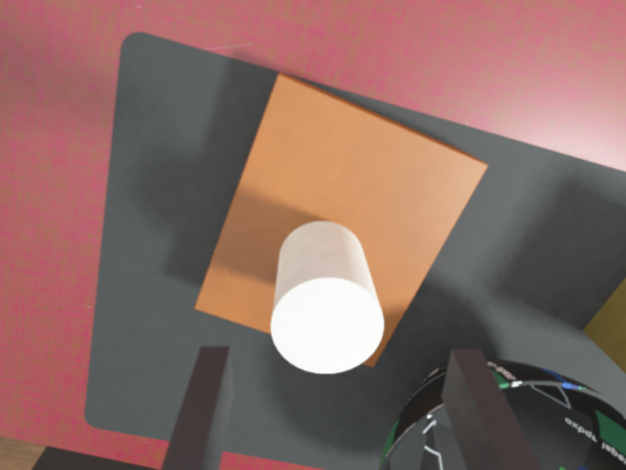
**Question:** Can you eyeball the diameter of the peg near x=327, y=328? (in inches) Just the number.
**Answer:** 1.7

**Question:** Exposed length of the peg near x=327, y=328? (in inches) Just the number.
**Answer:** 2.4

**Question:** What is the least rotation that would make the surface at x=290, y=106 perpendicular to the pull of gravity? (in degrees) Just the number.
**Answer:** 0

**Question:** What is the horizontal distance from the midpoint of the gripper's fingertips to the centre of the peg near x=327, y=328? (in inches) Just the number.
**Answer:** 0.7

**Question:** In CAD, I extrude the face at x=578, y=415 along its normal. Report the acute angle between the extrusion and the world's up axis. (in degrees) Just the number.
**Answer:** 58

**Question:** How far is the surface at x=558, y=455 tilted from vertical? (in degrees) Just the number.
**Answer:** 32

